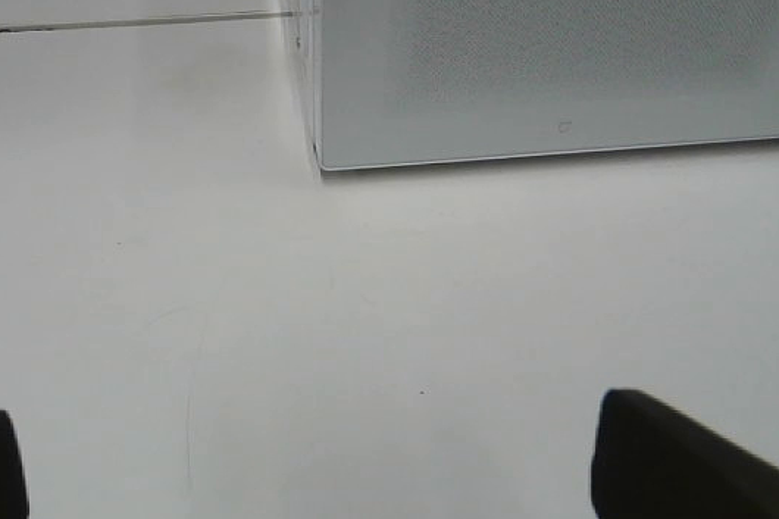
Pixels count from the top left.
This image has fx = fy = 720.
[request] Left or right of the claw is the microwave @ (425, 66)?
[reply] Right, no doubt.
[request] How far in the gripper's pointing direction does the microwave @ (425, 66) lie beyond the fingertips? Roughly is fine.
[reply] 0.39 m along the approach axis.
